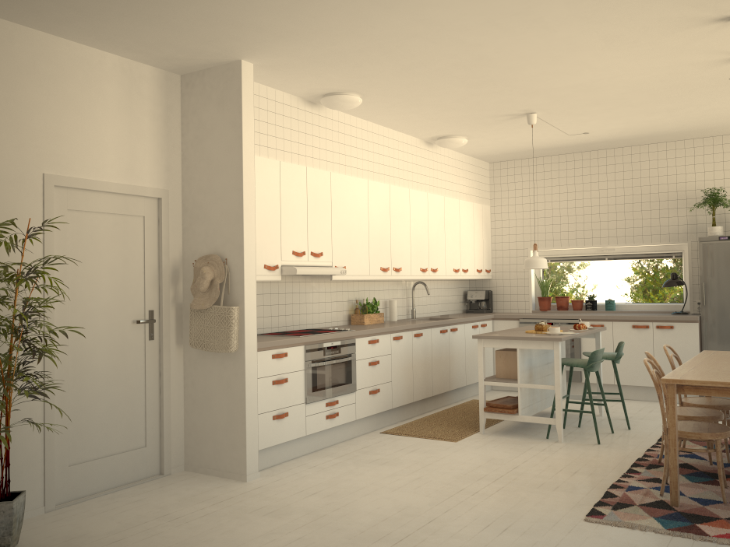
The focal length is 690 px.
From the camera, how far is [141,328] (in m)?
4.80

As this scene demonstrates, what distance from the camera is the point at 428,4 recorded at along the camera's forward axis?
12.7 feet

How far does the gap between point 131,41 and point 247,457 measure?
2.83 m

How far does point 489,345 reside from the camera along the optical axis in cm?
601

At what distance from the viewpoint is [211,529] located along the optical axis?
381 centimetres

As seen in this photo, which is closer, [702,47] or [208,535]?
[208,535]

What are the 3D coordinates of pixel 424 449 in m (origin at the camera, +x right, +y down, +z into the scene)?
(0.47, 1.41, 5.54)

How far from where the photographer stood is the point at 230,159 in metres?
4.81

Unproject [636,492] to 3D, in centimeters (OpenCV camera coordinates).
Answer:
(164, 133, 420)

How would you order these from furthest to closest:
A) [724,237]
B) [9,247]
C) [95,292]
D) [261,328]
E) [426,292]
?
1. [426,292]
2. [724,237]
3. [261,328]
4. [95,292]
5. [9,247]

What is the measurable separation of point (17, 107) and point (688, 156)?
679 cm

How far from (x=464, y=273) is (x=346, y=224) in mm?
2529

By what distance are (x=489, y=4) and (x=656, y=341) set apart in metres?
4.83

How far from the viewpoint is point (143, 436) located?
4.80 meters

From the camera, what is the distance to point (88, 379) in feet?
14.6

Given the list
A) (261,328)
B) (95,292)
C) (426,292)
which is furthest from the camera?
(426,292)

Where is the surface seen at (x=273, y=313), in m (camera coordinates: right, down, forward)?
(-0.78, 0.34, 5.91)

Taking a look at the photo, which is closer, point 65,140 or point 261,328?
point 65,140

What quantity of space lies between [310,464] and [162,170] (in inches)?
94.7

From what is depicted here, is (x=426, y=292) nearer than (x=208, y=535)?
No

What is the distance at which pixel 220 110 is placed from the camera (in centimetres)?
487

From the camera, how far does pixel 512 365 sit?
6.04m

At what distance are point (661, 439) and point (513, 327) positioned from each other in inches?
110
